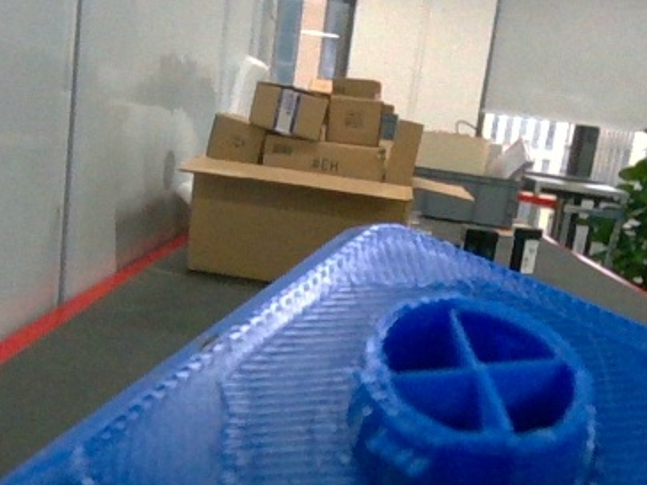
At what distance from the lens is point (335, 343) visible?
8.6 centimetres

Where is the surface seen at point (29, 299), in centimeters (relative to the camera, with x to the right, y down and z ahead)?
(-45.8, 8.9, 111.7)

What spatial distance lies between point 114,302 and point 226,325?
122.4cm

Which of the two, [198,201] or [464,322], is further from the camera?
[198,201]

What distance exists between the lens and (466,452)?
0.06 metres

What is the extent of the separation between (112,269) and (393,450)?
1.50 metres

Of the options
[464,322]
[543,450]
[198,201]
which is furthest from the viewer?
[198,201]

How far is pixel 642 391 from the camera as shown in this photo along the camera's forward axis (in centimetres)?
8.1

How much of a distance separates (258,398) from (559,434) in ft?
0.10

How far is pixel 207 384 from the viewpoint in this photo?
0.08m

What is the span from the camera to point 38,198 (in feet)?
3.66

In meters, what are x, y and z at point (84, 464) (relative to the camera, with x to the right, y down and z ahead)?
(-0.023, 0.021, 0.067)

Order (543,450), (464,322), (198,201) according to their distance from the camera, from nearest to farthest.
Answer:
1. (543,450)
2. (464,322)
3. (198,201)

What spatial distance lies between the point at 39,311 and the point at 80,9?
499mm

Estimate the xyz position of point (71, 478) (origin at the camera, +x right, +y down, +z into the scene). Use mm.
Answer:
(-24, 22, 66)

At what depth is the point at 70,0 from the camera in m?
1.15

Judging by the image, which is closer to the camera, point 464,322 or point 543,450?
point 543,450

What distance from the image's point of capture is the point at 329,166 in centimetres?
153.9

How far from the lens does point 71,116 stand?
47.60 inches

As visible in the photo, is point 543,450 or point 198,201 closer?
point 543,450

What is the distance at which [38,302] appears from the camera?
1.16 metres

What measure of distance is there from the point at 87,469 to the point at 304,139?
1.49 metres
